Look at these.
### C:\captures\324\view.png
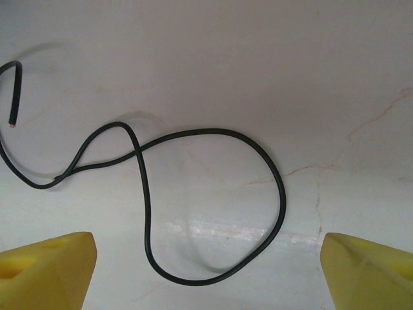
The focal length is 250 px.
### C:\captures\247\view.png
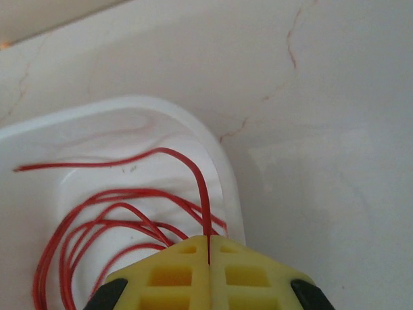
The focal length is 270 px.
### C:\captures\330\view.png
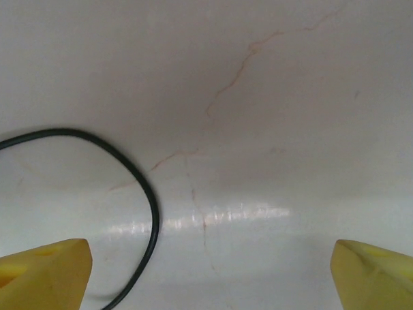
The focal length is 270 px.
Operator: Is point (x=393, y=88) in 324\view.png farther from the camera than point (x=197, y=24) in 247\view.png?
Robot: No
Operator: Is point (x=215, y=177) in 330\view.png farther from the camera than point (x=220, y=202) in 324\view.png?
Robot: No
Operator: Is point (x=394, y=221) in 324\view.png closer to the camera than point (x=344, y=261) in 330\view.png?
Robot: No
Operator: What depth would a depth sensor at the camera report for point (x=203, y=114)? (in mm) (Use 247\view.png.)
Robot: 176 mm
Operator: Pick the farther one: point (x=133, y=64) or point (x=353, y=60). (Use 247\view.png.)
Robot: Point (x=133, y=64)
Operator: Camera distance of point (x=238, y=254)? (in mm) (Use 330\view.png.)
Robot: 122 mm
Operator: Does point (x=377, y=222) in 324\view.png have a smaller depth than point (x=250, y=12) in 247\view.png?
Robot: Yes
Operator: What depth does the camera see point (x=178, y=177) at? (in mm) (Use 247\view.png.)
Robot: 173 mm
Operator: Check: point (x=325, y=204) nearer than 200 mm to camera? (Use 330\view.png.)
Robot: Yes
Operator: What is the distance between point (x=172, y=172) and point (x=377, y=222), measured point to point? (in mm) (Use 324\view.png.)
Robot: 111 mm
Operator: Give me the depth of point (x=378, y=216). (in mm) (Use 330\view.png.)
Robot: 113 mm
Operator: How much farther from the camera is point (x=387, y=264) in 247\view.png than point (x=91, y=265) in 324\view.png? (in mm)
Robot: 48 mm
